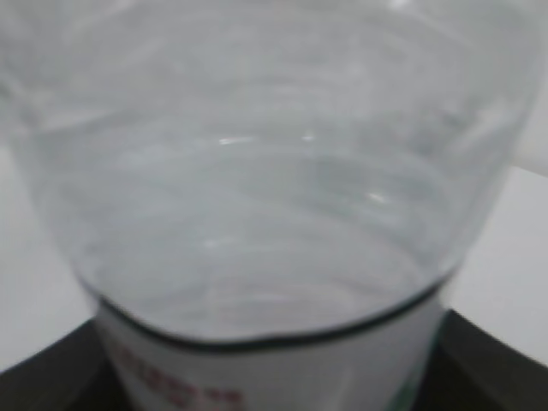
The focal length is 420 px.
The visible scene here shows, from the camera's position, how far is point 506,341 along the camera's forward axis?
25.2 centimetres

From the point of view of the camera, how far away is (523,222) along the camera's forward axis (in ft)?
1.116

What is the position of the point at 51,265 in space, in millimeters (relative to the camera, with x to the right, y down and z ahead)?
(-152, 51, 287)

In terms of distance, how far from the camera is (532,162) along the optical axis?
406 mm

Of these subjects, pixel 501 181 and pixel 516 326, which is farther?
pixel 501 181

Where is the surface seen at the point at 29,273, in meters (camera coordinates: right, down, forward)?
(-0.163, 0.055, 0.281)

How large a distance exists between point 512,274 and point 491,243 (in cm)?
3.1

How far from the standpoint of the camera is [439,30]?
0.378 metres

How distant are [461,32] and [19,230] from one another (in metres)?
0.398

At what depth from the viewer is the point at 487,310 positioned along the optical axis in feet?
0.874

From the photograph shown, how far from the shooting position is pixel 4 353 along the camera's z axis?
234 millimetres

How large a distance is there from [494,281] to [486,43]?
212mm

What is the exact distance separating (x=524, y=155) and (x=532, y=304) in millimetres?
187

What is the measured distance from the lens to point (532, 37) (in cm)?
35.6

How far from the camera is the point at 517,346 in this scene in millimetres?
249

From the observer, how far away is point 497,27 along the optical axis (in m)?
0.367

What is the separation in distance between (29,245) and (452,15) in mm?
393

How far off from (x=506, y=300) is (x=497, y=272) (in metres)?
0.025

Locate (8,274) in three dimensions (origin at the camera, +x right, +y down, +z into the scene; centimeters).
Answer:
(-17.6, 5.6, 28.0)
